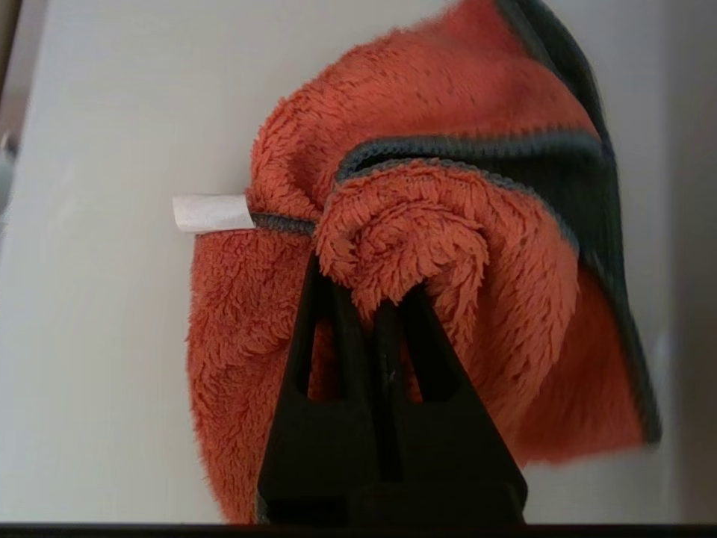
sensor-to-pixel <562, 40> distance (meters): 0.147
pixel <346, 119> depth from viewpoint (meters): 0.130
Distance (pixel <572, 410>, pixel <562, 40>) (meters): 0.105
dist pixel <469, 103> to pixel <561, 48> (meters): 0.039
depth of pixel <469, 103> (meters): 0.132
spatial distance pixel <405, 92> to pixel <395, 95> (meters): 0.003
